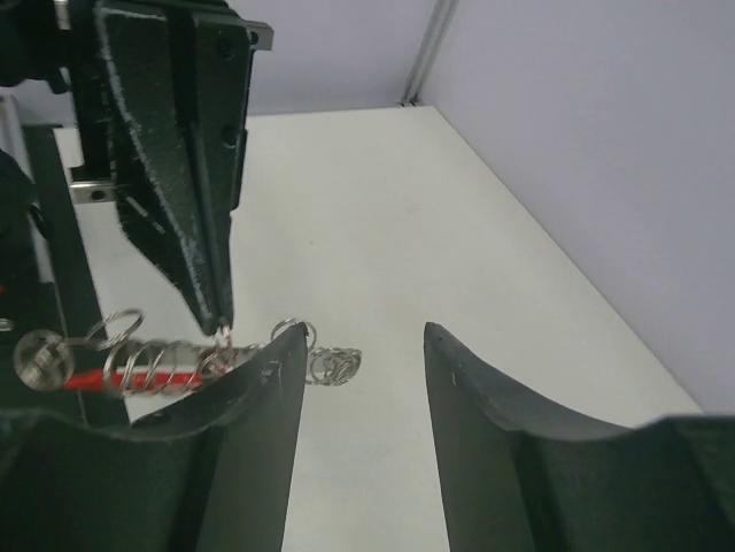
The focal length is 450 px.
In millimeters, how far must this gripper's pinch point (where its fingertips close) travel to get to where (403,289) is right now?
478

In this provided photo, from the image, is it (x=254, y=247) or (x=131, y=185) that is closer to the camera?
(x=131, y=185)

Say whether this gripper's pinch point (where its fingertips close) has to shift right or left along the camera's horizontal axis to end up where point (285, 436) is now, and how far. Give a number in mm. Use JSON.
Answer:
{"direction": "left", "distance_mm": 20}

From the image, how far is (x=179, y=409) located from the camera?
81mm

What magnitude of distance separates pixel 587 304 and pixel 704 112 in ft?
0.990

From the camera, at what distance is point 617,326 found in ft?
2.300

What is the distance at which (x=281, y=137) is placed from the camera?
2.469ft

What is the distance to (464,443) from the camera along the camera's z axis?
0.295 ft

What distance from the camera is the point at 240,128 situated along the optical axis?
18.8 centimetres

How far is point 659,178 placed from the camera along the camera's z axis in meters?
0.621

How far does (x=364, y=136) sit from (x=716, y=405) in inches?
27.39

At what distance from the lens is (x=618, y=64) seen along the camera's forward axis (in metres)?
0.631

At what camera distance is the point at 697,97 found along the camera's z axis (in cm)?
56.3

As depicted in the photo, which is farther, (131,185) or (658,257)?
(658,257)

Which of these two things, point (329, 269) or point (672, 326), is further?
point (672, 326)

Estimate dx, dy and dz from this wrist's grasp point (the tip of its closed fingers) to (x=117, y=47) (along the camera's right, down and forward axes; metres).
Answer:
(-0.086, -0.099, 0.006)

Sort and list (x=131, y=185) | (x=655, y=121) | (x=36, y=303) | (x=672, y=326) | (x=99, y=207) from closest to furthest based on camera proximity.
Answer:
(x=131, y=185), (x=36, y=303), (x=99, y=207), (x=655, y=121), (x=672, y=326)

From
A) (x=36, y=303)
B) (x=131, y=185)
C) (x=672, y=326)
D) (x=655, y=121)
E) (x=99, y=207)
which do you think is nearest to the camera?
(x=131, y=185)

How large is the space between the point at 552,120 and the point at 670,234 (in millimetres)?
257

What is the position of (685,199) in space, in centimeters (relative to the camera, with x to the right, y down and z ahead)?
(42.9, -11.2, 60.2)

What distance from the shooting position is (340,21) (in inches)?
31.10

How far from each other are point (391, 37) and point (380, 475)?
2.578ft

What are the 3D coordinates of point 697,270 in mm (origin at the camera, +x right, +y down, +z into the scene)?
(452, -15, 610)

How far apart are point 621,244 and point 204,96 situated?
0.689 metres

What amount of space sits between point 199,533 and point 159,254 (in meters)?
0.166

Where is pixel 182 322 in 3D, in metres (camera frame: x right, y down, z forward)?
(-0.210, 0.046, 0.503)

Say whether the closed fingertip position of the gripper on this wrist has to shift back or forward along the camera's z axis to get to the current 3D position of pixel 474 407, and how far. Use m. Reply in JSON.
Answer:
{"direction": "back", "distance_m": 0.067}
